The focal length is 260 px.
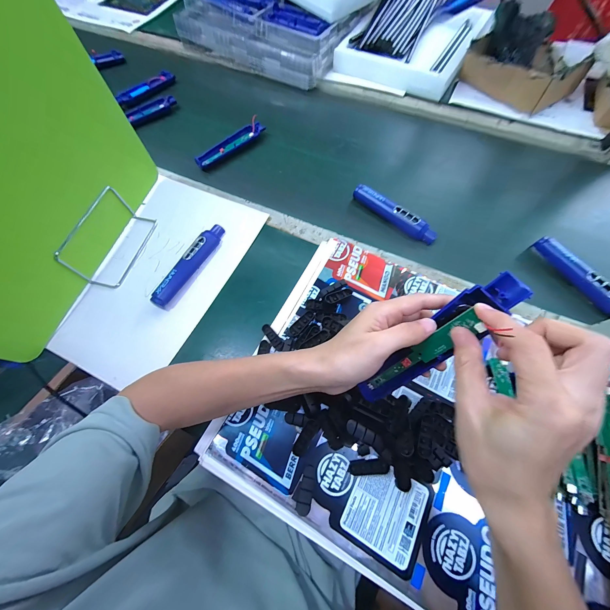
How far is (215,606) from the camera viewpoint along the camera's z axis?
0.904ft

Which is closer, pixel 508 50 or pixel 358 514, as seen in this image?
pixel 358 514

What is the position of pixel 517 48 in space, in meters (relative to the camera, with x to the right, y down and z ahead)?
(0.468, -0.565, 0.574)

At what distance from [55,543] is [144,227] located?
449 millimetres

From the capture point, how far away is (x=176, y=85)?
2.330ft

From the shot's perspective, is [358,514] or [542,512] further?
[358,514]

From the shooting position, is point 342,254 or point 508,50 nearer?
point 342,254

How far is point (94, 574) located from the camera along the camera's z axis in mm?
210

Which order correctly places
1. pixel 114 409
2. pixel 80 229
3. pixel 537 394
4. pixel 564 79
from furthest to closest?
1. pixel 564 79
2. pixel 80 229
3. pixel 114 409
4. pixel 537 394

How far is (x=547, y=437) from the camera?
0.507ft

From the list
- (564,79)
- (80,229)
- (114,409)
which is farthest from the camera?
(564,79)

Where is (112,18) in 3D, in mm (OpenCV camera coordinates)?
(-620, -926, 840)

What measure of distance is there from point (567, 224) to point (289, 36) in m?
0.80

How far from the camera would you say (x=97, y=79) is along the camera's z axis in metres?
0.36

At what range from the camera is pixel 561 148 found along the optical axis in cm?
56.4

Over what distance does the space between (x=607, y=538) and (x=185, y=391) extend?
48.2 cm

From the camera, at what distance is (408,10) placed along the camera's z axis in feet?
2.24

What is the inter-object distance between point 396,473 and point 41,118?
1.856 ft

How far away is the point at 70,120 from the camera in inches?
13.20

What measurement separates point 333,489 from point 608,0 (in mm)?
1279

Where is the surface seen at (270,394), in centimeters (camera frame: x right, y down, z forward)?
(-3.6, 9.3, 27.1)

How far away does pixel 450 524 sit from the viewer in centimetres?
29.4

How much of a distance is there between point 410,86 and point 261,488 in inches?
34.10
